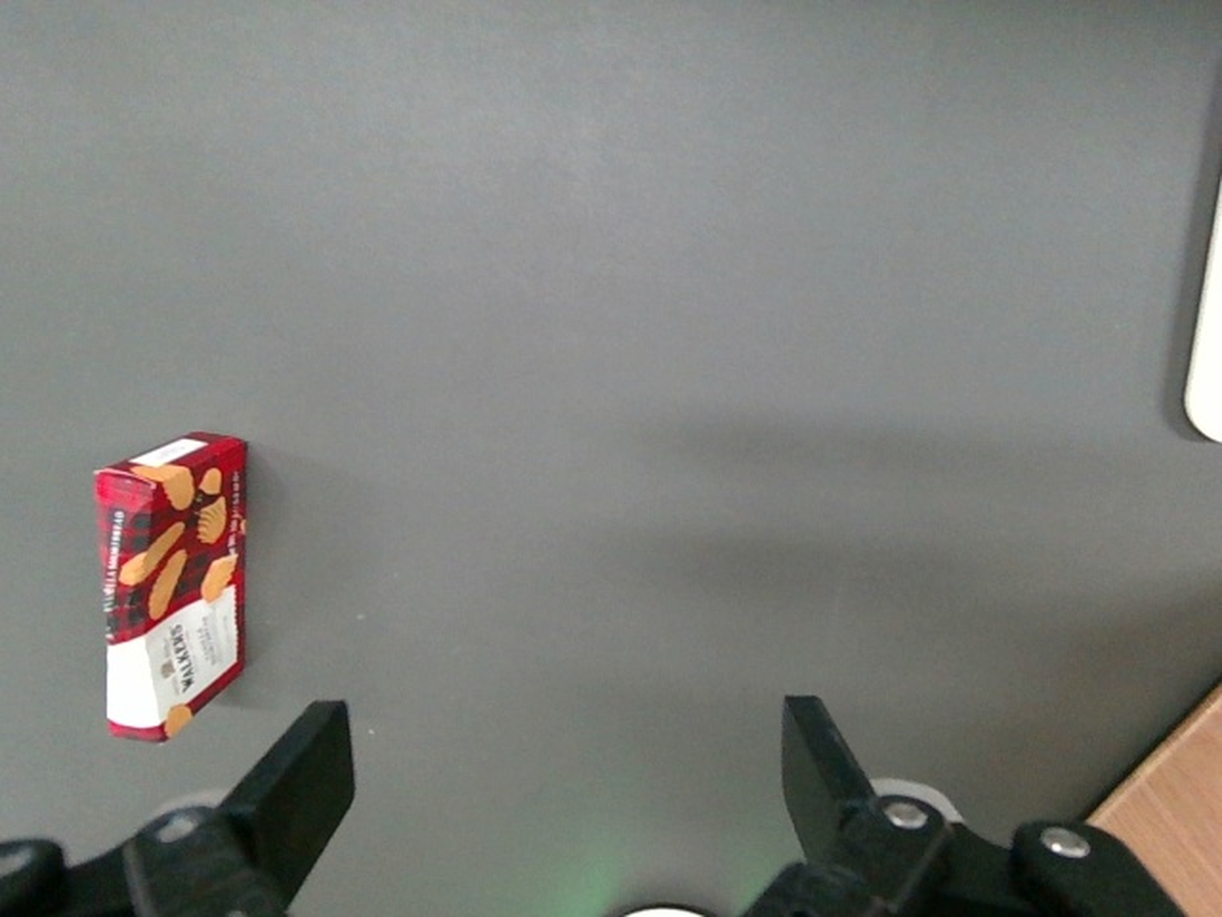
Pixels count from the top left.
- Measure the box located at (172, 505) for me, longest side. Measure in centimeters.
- ~22.2 cm
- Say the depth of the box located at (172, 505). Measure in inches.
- ~20.0 in
